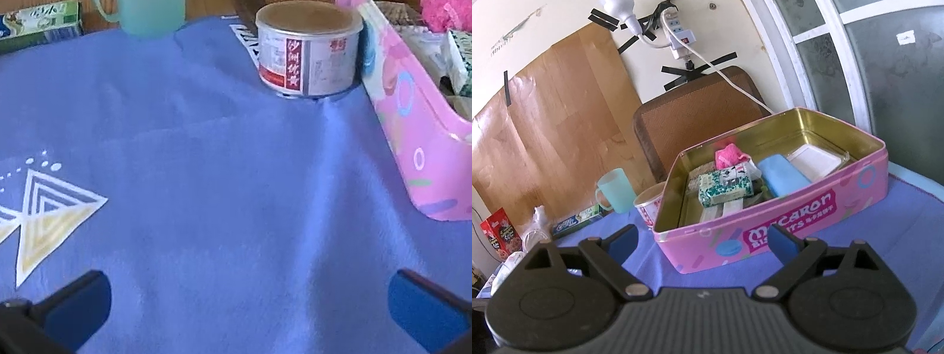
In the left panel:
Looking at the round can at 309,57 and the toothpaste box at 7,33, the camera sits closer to the round can.
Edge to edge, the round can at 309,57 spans 3.1 inches.
